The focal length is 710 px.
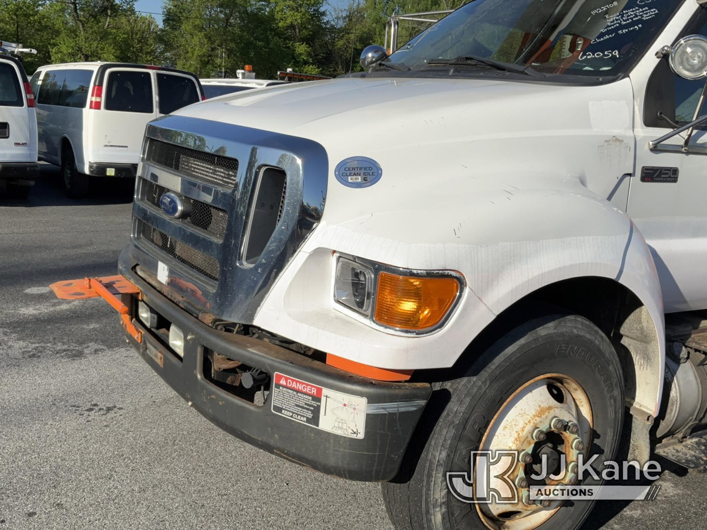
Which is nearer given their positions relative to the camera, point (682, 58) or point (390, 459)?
point (390, 459)

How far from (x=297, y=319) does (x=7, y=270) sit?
5.47m

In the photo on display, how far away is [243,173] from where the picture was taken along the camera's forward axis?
2.61 meters

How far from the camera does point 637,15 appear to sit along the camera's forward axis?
3.24 meters

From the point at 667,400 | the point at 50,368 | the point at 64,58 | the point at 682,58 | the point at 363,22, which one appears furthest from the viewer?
the point at 363,22

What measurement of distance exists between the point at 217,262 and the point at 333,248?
59cm

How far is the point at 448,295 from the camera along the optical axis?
234 centimetres

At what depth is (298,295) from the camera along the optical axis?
8.07 feet

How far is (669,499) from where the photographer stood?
348 cm

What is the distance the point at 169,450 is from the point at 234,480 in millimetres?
452

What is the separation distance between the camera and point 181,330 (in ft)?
9.40

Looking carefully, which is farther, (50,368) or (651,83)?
(50,368)

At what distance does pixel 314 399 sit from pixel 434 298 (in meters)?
0.53

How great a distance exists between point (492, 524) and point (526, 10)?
2541mm

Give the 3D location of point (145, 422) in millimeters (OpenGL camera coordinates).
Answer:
(-1143, -864, -3924)

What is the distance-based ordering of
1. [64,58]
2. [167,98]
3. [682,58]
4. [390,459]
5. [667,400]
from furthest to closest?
[64,58] > [167,98] > [667,400] > [682,58] > [390,459]

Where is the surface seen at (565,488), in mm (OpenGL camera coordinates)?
(845, -895, -2850)

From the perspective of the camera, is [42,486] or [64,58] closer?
[42,486]

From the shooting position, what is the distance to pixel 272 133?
8.71 feet

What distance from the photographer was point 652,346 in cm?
301

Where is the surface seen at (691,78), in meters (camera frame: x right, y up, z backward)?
(1.36, 0.75, -2.88)

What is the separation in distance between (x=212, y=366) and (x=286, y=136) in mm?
926

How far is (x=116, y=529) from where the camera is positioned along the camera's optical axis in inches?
117
